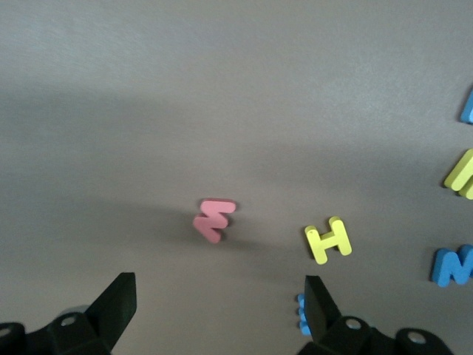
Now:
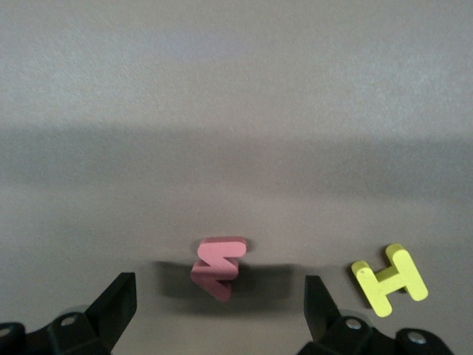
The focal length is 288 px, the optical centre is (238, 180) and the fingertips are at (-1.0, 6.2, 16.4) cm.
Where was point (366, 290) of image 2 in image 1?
[312, 245]
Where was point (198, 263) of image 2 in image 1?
[198, 214]
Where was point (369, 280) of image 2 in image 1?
[314, 238]
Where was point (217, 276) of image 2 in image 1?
[212, 225]
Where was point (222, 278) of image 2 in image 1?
[215, 226]
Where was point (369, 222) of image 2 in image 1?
[320, 199]
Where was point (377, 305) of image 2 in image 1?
[318, 256]
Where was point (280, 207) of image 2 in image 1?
[262, 182]
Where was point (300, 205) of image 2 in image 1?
[276, 182]
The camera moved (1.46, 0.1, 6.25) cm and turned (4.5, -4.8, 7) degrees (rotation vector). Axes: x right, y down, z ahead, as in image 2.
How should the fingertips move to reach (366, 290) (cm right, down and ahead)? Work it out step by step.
In image 1: (312, 245)
Lens distortion: small
Without the rotation = (312, 245) rotated by (-4.5, 4.8, -7) degrees = (349, 260)
Disparity in y = 260 - 290 = -30 px
Pixels from centre = 260 - 180 = 80 px
Depth = (focal length · move down - pixels from centre · move ahead) / disparity = (288 · 0.1 - 80 · 6.25) / (-30) = (28.8 - 500) / (-30) = -471.2 / (-30) = 15.7 cm
Right of the camera = (x - centre x) · depth / focal length = (366 - 238) · 15.7 / 288 = 7.0 cm
Down from the camera = (y - centre y) · depth / focal length = (290 - 180) · 15.7 / 288 = 6.0 cm
Offset = (right, down, depth) - fingertips = (7.0, 6.0, 15.7) - (-1.0, 6.2, 16.4) = (8.0, -0.2, -0.7) cm
Between the fingers? no
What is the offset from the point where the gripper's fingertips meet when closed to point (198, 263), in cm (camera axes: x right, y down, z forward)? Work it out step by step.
In image 1: (198, 214)
Lens distortion: small
Without the rotation = (198, 214) rotated by (-4.5, 4.8, -7) degrees = (228, 240)
Disparity in x = 228 - 198 = 30 px
Pixels from centre = 228 - 238 = -10 px
Depth = (focal length · move right - pixels from centre · move ahead) / disparity = (288 · 1.46 - (-10) · 6.25) / 30 = (420.48 - (-62.5)) / 30 = 482.98 / 30 = 16.1 cm
Right of the camera = (x - centre x) · depth / focal length = (198 - 238) · 16.1 / 288 = -2.2 cm
Down from the camera = (y - centre y) · depth / focal length = (263 - 180) · 16.1 / 288 = 4.6 cm
Offset = (right, down, depth) - fingertips = (-2.2, 4.6, 16.1) - (-1.0, 6.2, 16.4) = (-1.2, -1.6, -0.3) cm
Between the fingers? maybe
